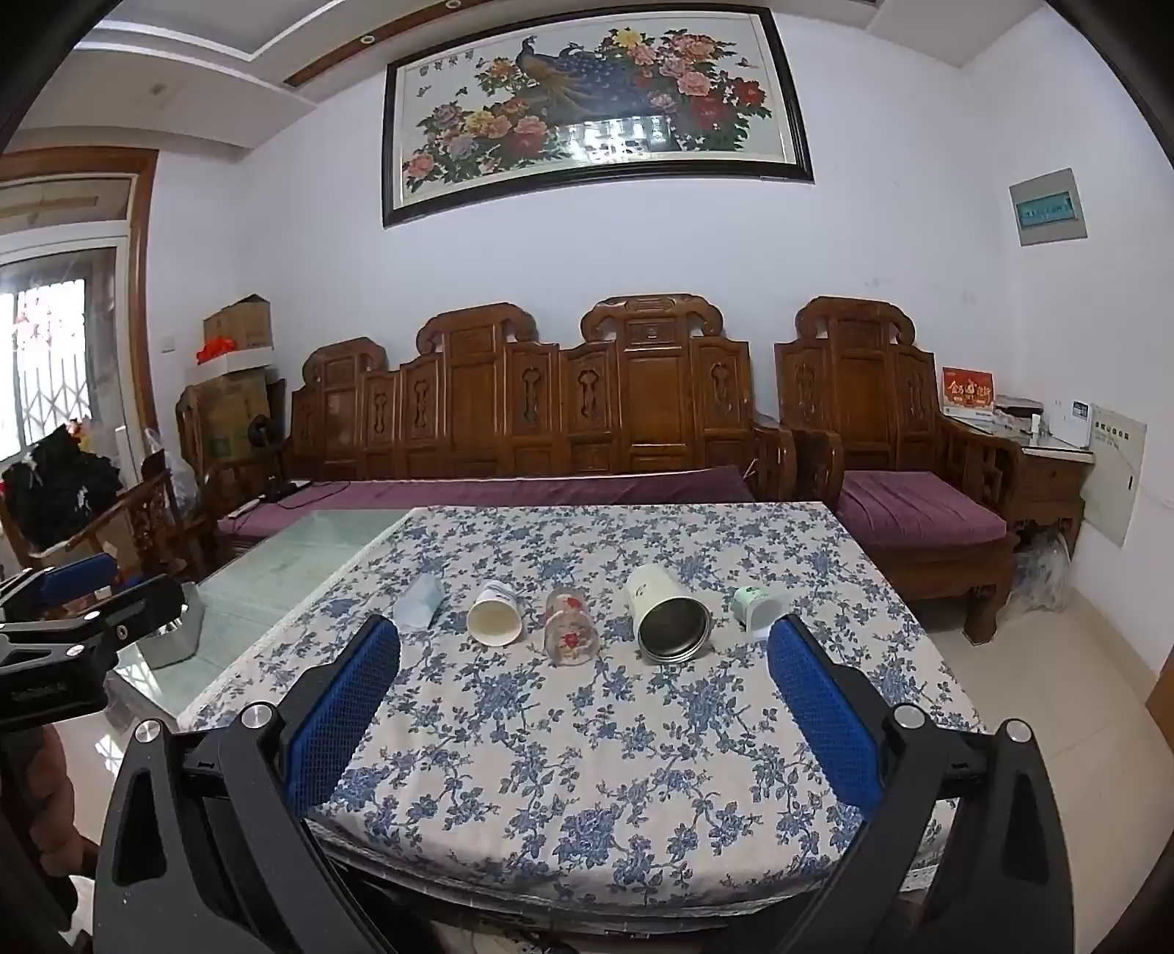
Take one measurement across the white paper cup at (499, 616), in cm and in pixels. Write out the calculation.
Actual span ~ 7.3 cm
Opposite edges: (473, 601), (522, 629)
Span in the image = sqrt((522 - 473)**2 + (629 - 601)**2) = 56 px
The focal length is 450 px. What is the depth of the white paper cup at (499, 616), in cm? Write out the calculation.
Depth = focal length * actual span / span in the image = 450 * 7.3 / 56 = 58.7 cm
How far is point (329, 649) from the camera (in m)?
0.557
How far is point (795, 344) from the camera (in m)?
1.487
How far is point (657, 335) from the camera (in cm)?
158.1
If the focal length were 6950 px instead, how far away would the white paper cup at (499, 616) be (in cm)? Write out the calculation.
Depth = focal length * actual span / span in the image = 6950 * 7.3 / 56 = 906.0 cm
